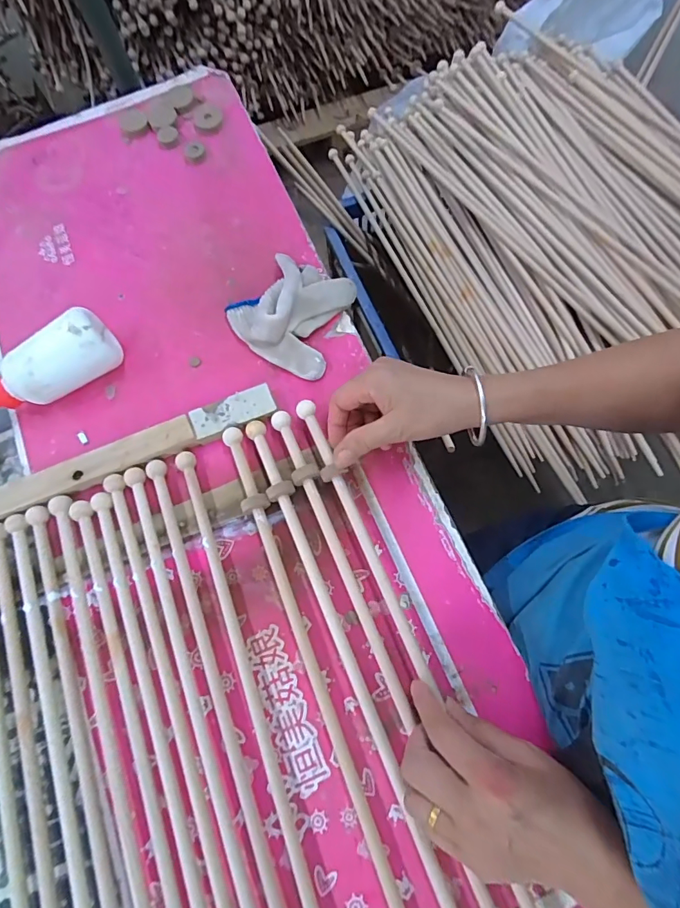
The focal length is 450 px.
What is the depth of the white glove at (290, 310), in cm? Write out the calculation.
Opposite edges: (226, 318), (325, 360)
Physical size ≈ 10.8 cm
Size in pixels = sqrt((325 - 226)^2 + (360 - 318)^2) = 108 px
Depth = focal length * physical size / size in pixels = 450 * 10.8 / 108 = 45.0 cm
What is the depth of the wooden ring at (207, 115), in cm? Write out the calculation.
Opposite edges: (191, 117), (223, 117)
Physical size ≈ 3.9 cm
Size in pixels = 223 - 191 = 32 px
Depth = focal length * physical size / size in pixels = 450 * 3.9 / 32 = 54.8 cm
